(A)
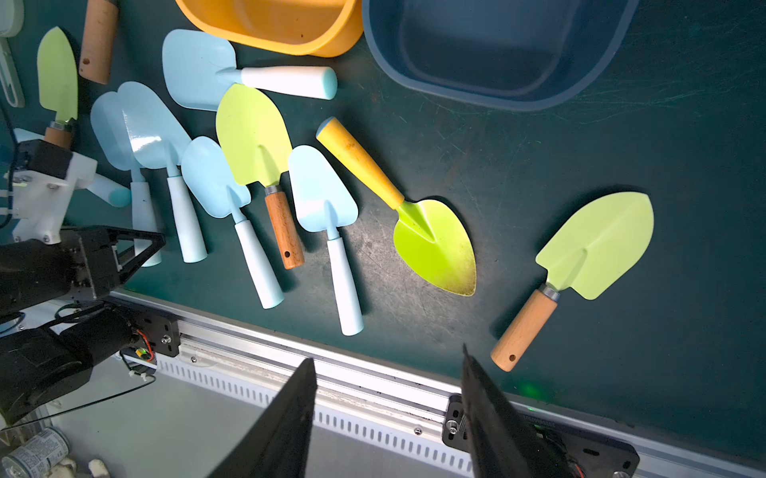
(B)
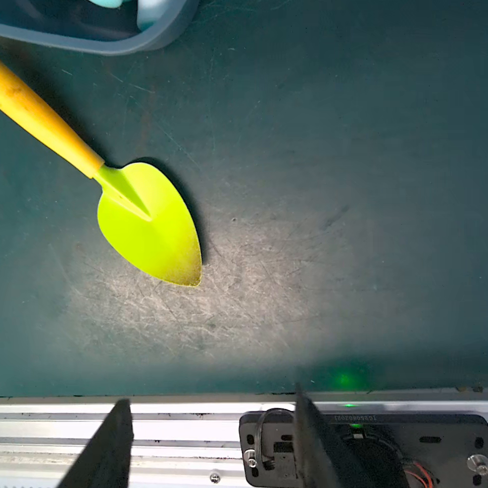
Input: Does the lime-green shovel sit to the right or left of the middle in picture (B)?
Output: left
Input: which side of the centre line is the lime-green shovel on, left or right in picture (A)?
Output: right
